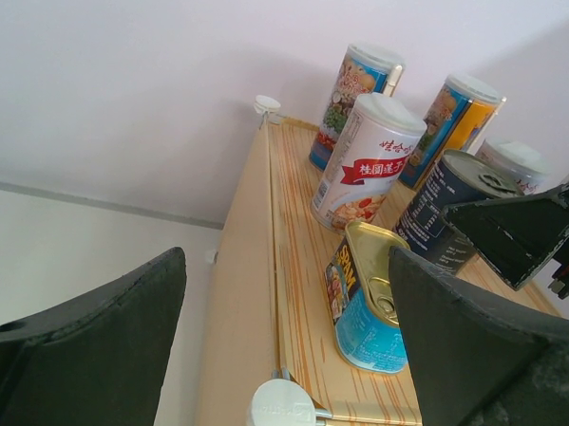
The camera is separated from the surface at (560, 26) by 59.5 cm.
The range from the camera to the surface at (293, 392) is 20.2 cm.
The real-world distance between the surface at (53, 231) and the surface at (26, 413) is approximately 63.8 cm.
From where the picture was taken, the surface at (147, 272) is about 11.6 cm away.
